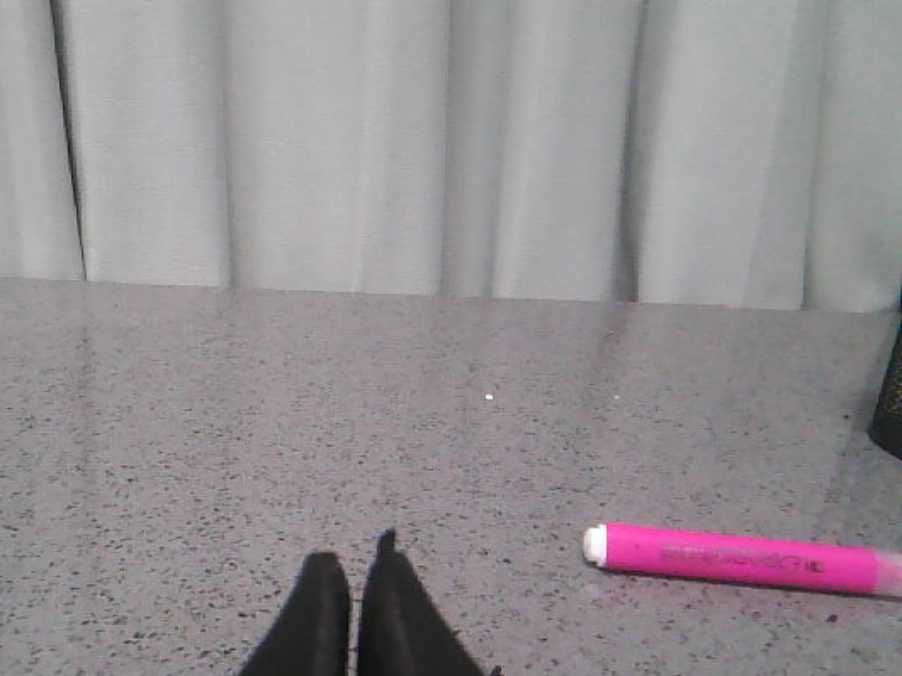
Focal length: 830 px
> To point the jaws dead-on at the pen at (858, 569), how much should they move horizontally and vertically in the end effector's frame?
Aligning the claw with the pen at (858, 569) in the tool frame takes 6.9 inches to the right and 3.7 inches down.
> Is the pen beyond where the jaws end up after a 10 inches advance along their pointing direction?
No
